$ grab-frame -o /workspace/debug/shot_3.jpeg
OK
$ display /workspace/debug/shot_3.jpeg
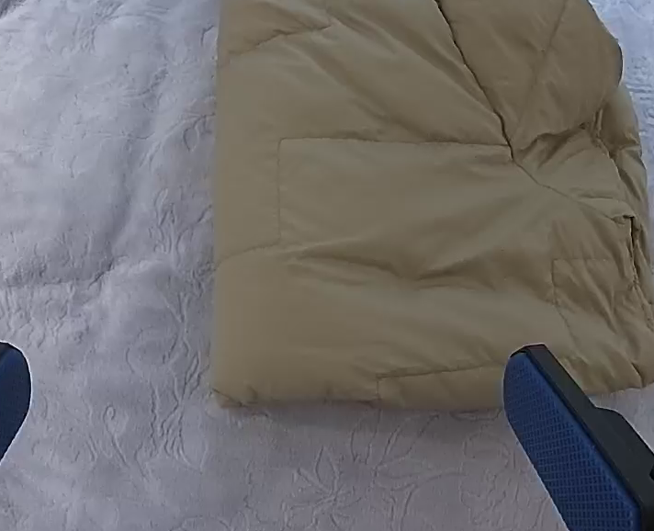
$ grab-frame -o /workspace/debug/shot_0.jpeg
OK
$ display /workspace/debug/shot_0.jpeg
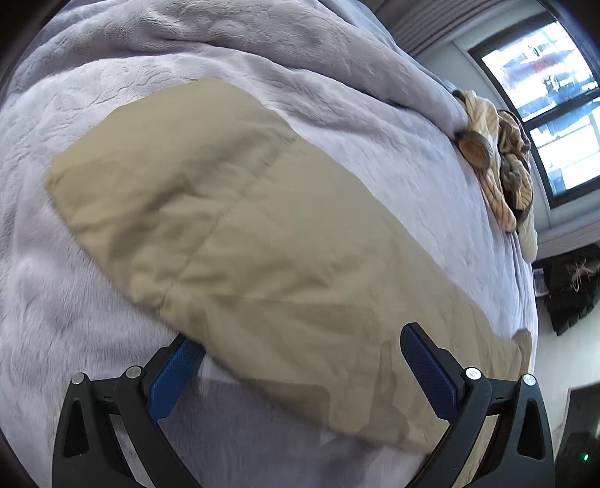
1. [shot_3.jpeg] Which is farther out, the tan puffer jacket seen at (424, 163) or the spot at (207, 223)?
The spot at (207, 223)
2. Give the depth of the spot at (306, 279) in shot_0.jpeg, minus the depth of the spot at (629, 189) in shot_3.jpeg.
-10.0 inches
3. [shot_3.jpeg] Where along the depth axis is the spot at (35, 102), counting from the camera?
16.6 inches
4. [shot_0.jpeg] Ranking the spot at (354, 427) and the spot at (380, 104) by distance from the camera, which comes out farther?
The spot at (380, 104)
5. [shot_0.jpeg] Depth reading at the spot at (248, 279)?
4.3 inches
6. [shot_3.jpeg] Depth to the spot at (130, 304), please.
14.8 inches
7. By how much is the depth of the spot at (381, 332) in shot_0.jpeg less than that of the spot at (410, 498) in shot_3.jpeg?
8.4 inches
